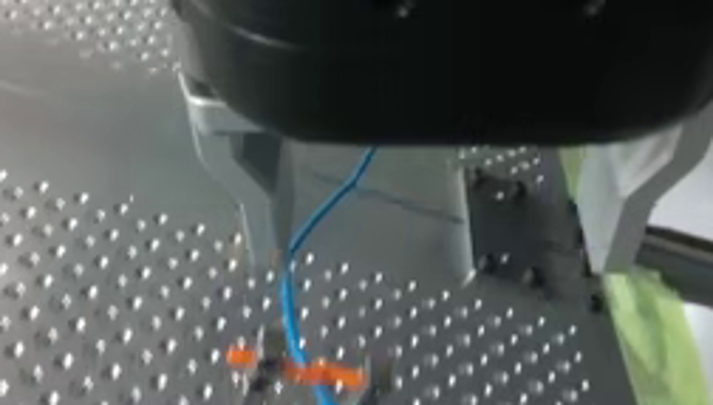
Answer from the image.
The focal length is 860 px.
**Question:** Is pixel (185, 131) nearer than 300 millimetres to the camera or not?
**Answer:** No.

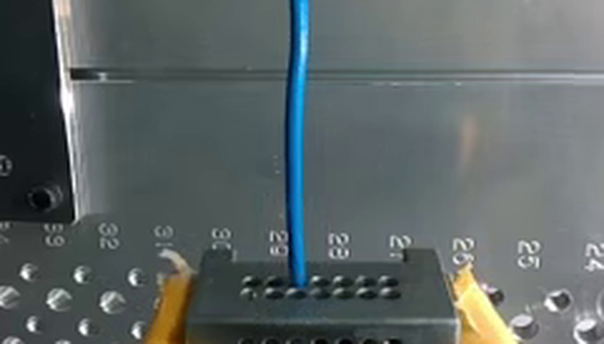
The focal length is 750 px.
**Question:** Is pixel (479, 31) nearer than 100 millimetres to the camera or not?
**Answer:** No.

